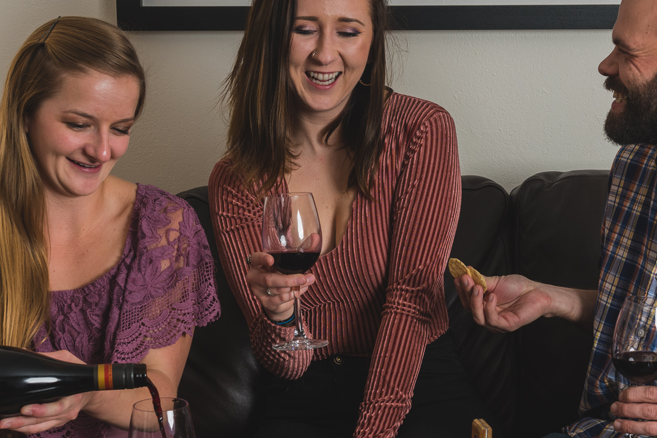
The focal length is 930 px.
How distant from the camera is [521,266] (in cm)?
227

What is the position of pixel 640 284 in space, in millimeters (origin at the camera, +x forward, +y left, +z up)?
(1720, -587, -123)

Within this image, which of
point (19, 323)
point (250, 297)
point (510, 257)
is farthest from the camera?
point (510, 257)

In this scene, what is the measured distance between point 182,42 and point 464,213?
900 millimetres

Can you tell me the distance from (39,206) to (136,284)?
233mm

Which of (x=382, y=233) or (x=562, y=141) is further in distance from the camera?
(x=562, y=141)

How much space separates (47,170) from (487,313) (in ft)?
2.82

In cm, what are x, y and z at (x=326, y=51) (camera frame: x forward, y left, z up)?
(189, 0, 34)

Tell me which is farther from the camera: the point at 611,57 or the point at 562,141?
the point at 562,141

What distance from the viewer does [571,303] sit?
1.85 metres

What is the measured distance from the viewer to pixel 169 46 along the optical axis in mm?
2552

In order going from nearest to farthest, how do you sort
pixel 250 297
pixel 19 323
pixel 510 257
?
pixel 19 323
pixel 250 297
pixel 510 257

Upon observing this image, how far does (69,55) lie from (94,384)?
0.64m

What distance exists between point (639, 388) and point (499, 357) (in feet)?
2.88

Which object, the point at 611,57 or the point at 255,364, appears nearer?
the point at 611,57

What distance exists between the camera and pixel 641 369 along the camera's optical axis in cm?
130

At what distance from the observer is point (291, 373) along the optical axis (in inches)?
76.5

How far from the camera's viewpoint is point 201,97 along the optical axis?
8.41 ft

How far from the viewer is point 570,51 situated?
8.12ft

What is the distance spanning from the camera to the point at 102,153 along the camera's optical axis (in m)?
1.68

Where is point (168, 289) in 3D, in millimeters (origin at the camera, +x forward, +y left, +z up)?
(1735, 297, -132)

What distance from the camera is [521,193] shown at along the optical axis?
2325mm

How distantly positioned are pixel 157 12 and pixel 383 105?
0.81m
